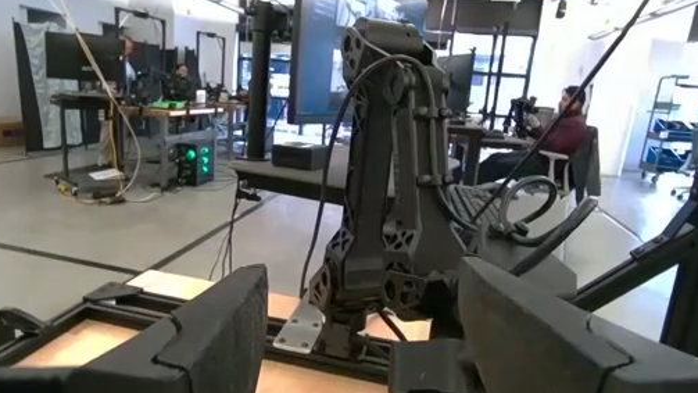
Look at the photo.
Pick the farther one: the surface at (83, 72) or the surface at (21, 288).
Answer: The surface at (83, 72)
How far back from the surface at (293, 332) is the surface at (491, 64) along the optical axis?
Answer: About 4.48 m
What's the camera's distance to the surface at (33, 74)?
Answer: About 5.11 m
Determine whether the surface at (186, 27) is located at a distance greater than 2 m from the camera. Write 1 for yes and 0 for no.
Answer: 1
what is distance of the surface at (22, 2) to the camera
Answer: About 5.39 m
